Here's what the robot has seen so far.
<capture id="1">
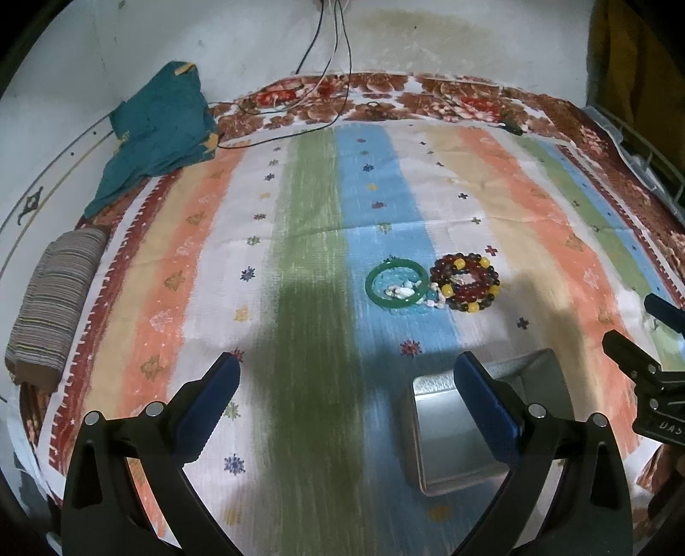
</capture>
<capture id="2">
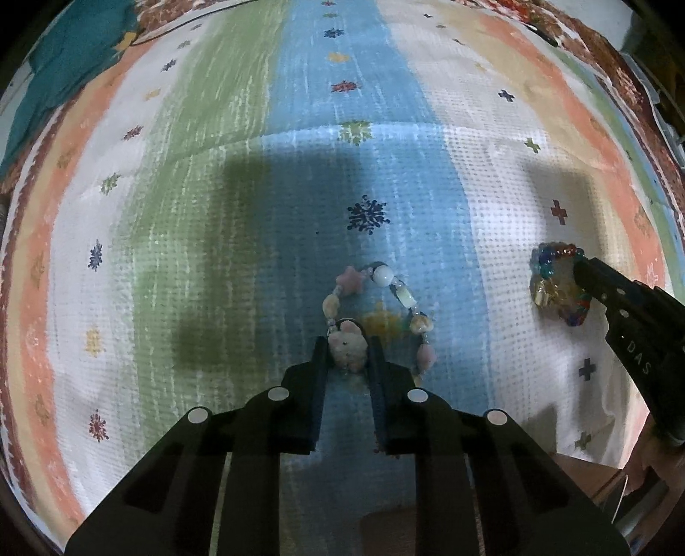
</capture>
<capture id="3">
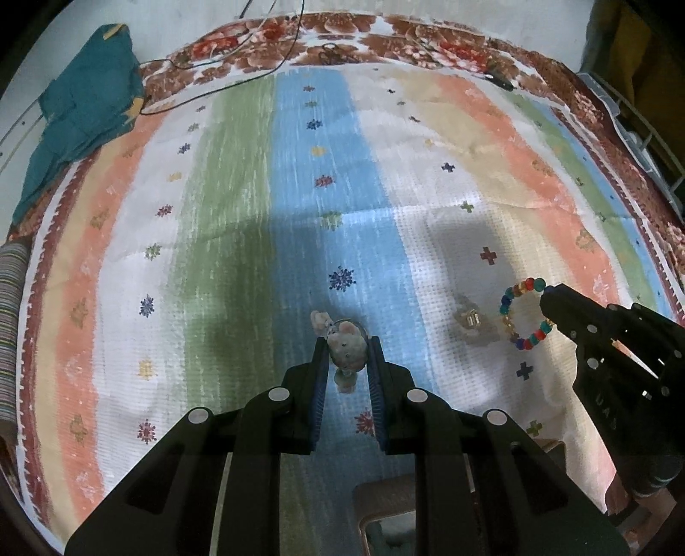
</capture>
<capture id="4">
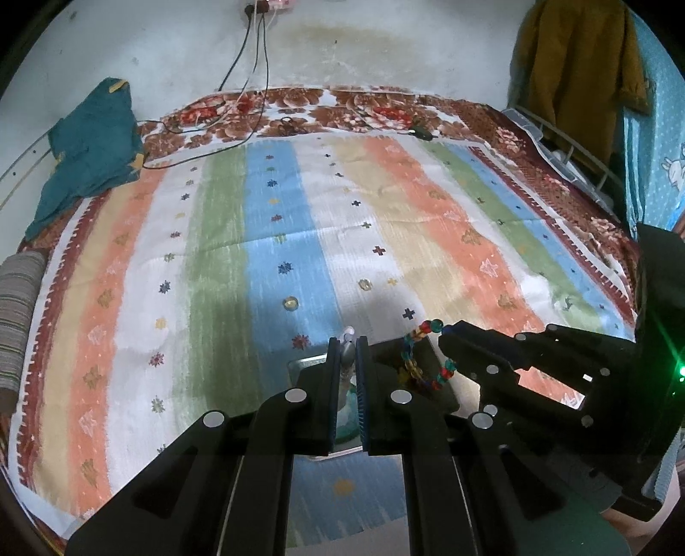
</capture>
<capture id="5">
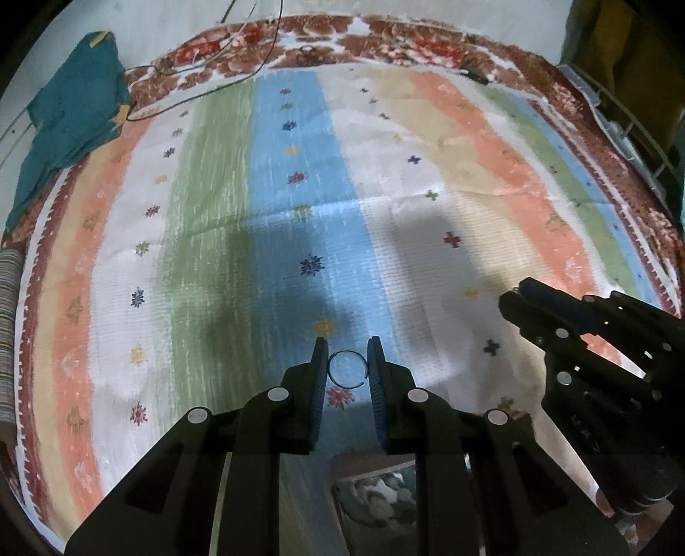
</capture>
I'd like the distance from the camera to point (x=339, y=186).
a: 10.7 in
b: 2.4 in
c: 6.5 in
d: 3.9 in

a: 10.7 in

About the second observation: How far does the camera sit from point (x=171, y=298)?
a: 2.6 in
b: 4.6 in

b: 4.6 in

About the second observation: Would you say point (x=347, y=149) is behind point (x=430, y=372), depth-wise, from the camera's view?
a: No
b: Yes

b: Yes

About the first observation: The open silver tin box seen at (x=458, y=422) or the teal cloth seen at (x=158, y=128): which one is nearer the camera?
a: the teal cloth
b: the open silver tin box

b: the open silver tin box

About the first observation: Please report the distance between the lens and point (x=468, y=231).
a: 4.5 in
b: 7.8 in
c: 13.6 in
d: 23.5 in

c: 13.6 in

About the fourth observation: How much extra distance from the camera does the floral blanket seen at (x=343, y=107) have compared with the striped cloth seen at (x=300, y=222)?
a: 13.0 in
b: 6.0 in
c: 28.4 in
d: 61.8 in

a: 13.0 in

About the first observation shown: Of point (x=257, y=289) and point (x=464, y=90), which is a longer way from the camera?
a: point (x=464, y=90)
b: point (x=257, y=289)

a: point (x=464, y=90)

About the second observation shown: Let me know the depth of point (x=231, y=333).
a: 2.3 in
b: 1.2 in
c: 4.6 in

c: 4.6 in

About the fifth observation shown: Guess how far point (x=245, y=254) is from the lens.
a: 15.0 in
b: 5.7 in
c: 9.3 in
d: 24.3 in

c: 9.3 in

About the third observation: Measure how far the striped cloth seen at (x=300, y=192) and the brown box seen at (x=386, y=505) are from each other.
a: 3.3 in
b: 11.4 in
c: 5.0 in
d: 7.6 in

b: 11.4 in

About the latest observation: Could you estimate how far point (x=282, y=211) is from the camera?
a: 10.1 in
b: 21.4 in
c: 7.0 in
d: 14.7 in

a: 10.1 in

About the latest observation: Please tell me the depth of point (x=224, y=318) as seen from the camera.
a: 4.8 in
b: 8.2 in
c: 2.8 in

b: 8.2 in

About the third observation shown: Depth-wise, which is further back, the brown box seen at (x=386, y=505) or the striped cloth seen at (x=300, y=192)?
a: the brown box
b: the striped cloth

b: the striped cloth

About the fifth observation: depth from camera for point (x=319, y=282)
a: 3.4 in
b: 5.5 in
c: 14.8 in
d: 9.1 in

d: 9.1 in

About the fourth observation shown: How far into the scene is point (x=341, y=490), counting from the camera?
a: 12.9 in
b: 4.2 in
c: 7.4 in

c: 7.4 in

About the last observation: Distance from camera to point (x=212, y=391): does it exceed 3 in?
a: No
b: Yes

b: Yes

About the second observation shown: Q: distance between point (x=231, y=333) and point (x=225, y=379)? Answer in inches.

0.9 in.

